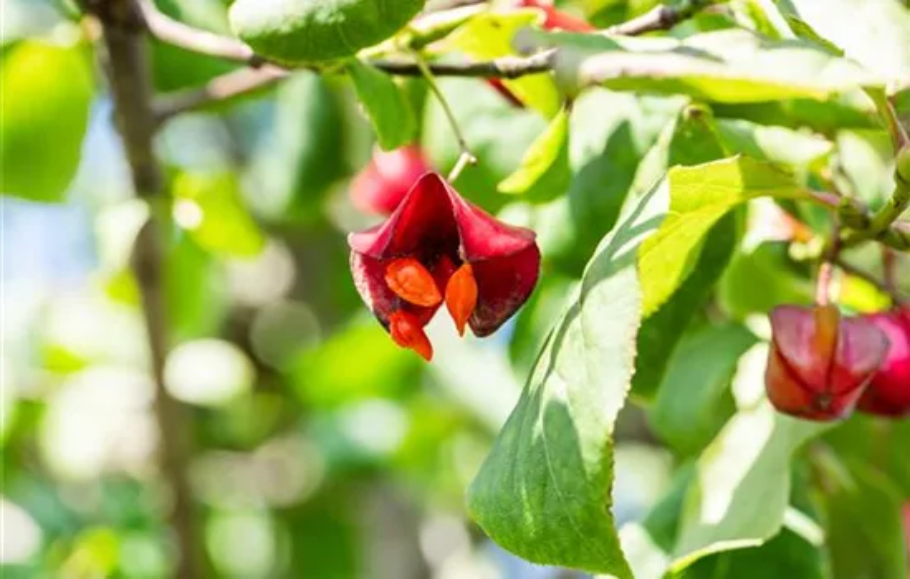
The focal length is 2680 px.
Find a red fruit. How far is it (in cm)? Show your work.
Position in the image: (442, 263)
Endpoints: (351, 262), (538, 267)
Apparent span = sqrt((538 - 351)^2 + (267 - 262)^2) = 187 px
True span ≈ 1.6 cm
Depth = focal length * true span / apparent span = 2680 * 1.6 / 187 = 22.9 cm
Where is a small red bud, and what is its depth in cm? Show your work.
Position in the image: (821, 361)
Endpoints: (768, 397), (872, 325)
Apparent span = sqrt((872 - 768)^2 + (397 - 325)^2) = 126 px
True span ≈ 1.2 cm
Depth = focal length * true span / apparent span = 2680 * 1.2 / 126 = 25.5 cm
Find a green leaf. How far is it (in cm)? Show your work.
Position in the image: (708, 66)
Endpoints: (556, 57), (881, 80)
Apparent span = sqrt((881 - 556)^2 + (80 - 57)^2) = 326 px
True span ≈ 2.6 cm
Depth = focal length * true span / apparent span = 2680 * 2.6 / 326 = 21.4 cm
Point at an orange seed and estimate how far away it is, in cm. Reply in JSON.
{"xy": [460, 296], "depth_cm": 22.8}
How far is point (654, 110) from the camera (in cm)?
27.2
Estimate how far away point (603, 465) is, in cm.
21.0
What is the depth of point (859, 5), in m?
0.230
